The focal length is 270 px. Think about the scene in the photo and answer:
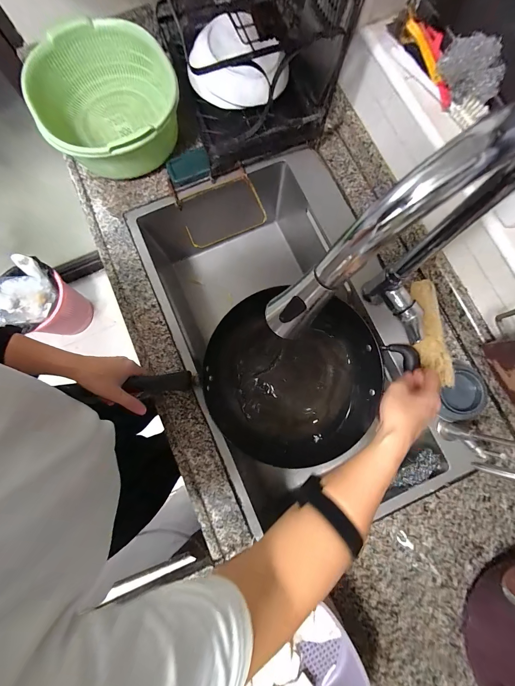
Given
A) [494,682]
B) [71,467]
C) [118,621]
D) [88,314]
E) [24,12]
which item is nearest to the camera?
[118,621]

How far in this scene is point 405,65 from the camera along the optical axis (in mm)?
453

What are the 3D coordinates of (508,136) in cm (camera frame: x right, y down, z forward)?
(13.2, -10.9, 14.3)

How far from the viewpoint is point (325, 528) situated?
279mm

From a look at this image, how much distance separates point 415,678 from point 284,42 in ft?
3.31

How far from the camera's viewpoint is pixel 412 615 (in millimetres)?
457

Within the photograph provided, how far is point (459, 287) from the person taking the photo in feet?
1.63

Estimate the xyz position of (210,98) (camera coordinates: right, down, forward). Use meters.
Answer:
(-0.099, -0.518, 0.579)

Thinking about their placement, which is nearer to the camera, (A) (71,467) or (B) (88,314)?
(A) (71,467)

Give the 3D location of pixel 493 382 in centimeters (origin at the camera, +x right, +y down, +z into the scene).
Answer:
(42.9, 7.2, 49.8)

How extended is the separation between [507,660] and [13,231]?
2.16 m

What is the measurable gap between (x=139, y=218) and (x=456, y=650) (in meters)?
0.98

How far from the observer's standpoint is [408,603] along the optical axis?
1.510 ft

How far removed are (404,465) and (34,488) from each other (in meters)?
0.56

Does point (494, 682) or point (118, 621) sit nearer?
point (118, 621)

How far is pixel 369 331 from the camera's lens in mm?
544

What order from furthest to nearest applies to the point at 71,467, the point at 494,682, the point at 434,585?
the point at 434,585
the point at 494,682
the point at 71,467

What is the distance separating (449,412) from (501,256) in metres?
0.28

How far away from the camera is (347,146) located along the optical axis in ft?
1.98

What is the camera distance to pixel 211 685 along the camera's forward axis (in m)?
0.17

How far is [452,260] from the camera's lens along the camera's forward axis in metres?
0.49

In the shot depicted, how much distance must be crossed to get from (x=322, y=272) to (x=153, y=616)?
276 millimetres

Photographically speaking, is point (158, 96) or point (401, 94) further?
point (158, 96)
